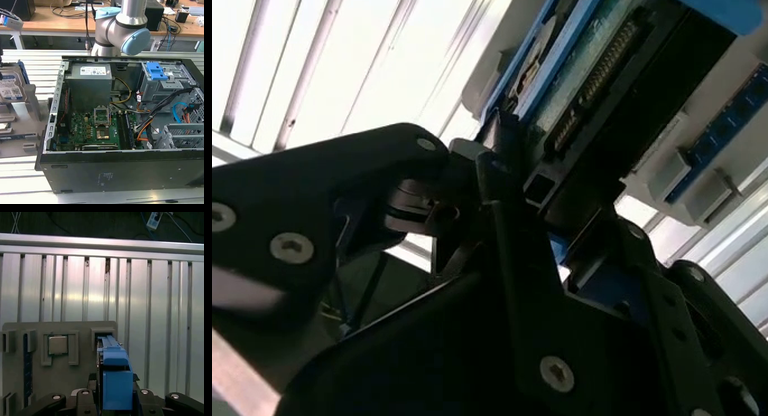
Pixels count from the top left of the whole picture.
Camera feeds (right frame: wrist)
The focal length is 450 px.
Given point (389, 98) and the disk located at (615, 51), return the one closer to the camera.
The disk located at (615, 51)
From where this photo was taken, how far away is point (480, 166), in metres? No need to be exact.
About 0.11 m
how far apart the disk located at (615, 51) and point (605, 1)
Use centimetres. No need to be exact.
About 3 cm
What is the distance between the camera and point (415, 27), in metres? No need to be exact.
About 0.28 m
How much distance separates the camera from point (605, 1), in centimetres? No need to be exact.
About 13 cm
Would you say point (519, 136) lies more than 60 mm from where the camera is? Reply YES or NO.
YES
